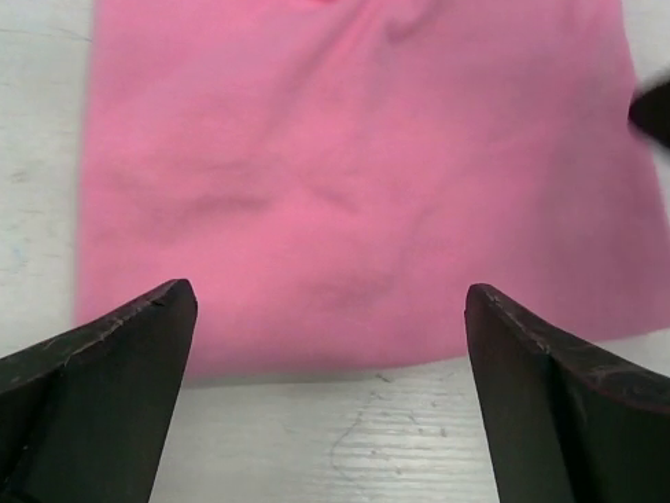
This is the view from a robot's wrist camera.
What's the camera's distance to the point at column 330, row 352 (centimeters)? Roughly 21.7 cm from the viewpoint.
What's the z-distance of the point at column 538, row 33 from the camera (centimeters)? 24.2 cm.
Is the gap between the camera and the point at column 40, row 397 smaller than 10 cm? Yes
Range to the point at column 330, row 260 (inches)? I'd say 8.6 in.
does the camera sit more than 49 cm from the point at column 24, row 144 No
